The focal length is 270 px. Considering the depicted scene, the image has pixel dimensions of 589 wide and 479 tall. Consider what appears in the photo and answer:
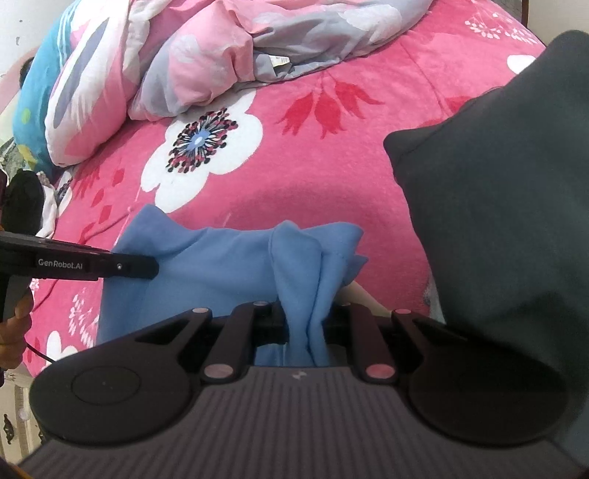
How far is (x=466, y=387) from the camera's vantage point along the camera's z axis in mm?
45

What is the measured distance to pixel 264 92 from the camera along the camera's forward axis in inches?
15.77

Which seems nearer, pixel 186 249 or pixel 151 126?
pixel 186 249

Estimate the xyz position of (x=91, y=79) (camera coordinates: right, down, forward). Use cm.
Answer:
(-42.1, -30.6, 36.9)

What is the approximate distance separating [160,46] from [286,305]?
0.55 meters

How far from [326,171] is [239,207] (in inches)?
4.25

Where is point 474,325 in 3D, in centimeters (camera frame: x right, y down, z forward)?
(5.4, 3.0, 6.8)

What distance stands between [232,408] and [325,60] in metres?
0.45

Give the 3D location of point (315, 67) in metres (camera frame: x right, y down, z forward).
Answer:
(0.026, -0.254, 0.376)

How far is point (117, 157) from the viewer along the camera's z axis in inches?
20.44

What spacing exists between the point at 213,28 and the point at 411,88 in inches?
12.22

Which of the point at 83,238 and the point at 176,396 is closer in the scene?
the point at 176,396

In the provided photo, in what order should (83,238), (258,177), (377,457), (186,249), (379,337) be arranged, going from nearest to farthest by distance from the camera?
(377,457) → (379,337) → (186,249) → (258,177) → (83,238)

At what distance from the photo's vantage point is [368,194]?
264 millimetres

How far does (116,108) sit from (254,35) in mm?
341

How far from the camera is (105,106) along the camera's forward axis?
1.399ft

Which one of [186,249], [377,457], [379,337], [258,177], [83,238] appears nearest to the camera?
[377,457]

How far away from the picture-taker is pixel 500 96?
0.07 metres

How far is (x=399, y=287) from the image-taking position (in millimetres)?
217

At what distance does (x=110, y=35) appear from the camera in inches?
13.04

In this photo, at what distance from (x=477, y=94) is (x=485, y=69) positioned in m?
0.08

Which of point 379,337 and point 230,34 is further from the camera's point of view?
point 230,34

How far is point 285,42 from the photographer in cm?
35.1
